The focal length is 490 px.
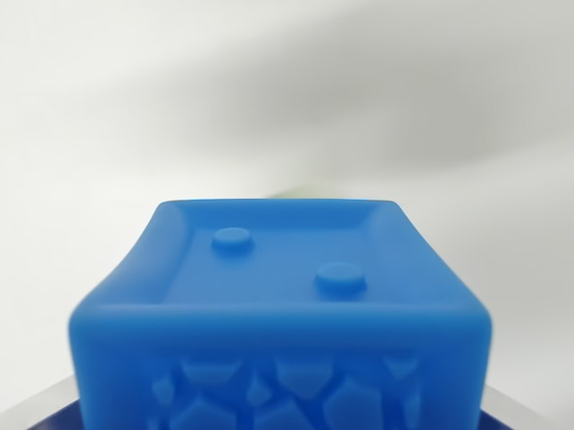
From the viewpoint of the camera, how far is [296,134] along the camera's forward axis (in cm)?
24.6

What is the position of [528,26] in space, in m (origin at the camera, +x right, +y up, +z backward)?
(0.113, 0.089, -0.229)

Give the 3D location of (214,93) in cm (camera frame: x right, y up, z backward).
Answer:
(-3.6, 6.0, -24.1)

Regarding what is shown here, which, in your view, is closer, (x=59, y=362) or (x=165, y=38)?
(x=165, y=38)

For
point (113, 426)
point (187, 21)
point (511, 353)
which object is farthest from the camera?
point (511, 353)

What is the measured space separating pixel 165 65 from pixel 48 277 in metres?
0.135

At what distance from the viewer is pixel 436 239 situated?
262mm

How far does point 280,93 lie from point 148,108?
0.066 m

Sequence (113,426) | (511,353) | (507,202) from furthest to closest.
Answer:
(511,353)
(507,202)
(113,426)

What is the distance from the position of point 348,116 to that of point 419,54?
0.144 feet

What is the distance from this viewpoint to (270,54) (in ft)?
0.769

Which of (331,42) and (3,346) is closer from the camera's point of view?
(331,42)

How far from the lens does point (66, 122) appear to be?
246 millimetres

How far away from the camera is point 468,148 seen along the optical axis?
0.811 ft

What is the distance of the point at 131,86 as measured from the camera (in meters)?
0.240

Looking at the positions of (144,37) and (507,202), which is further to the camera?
(507,202)

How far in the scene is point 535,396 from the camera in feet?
0.956

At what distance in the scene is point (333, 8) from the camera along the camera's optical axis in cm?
22.8

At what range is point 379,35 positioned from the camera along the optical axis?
23.1 cm

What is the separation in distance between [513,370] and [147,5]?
279 millimetres

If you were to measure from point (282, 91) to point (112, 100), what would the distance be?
0.084m

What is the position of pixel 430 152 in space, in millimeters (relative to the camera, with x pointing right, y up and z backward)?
(73, 32, -248)

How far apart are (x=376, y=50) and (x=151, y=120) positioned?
116mm
